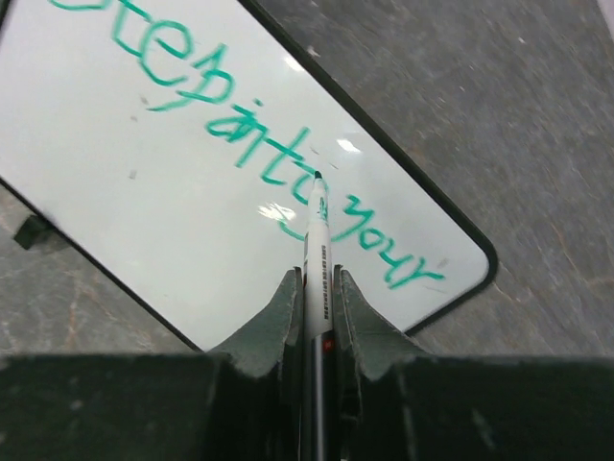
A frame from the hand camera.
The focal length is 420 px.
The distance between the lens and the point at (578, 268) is 42.5 centimetres.
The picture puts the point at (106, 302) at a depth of 32.3 centimetres.
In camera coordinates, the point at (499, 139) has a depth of 41.4 centimetres.
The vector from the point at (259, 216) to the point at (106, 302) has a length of 16.0 centimetres.
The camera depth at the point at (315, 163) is 22.4 centimetres.
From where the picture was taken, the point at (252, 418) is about 5.3 centimetres away.
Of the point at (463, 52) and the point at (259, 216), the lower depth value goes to the point at (259, 216).
